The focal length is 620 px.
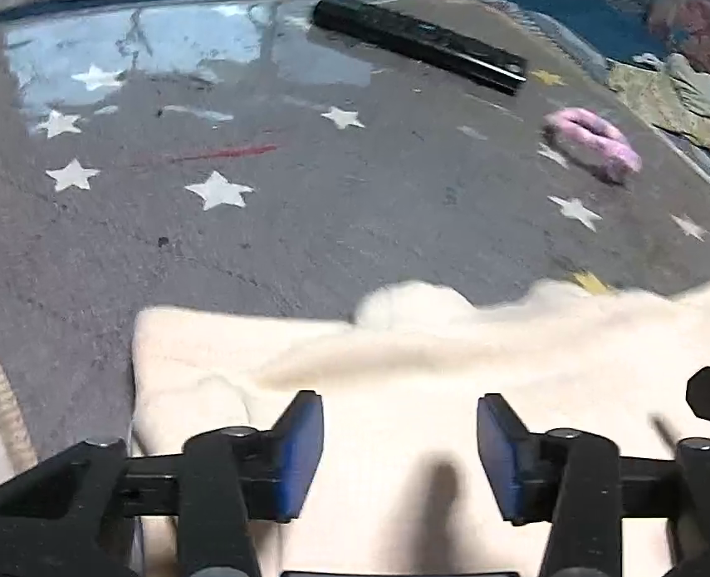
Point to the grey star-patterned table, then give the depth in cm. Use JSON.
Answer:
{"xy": [230, 136], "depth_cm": 31.5}

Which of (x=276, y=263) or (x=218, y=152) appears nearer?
(x=276, y=263)

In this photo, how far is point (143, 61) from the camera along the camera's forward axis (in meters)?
0.350

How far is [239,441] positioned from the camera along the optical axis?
0.105 metres

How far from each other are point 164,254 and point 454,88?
0.808 ft

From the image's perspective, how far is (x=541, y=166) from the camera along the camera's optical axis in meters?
0.358

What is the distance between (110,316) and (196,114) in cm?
14.5

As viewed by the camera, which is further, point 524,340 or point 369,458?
point 524,340

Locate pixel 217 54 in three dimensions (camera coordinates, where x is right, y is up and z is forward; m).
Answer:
(-0.091, 0.149, 0.371)

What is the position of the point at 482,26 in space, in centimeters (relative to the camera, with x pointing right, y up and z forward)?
(11.0, 22.9, 49.6)

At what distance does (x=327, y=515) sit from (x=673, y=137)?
4.252 feet

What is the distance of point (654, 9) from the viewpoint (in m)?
1.548

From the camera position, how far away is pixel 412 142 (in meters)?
0.346

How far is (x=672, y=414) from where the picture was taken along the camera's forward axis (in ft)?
0.689

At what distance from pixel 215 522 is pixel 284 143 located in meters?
0.268

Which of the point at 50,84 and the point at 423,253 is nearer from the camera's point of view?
the point at 423,253

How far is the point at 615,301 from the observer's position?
24.8 centimetres

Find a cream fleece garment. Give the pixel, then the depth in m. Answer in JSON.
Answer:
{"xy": [439, 379], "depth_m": 0.208}

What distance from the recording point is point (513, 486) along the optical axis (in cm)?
10.0
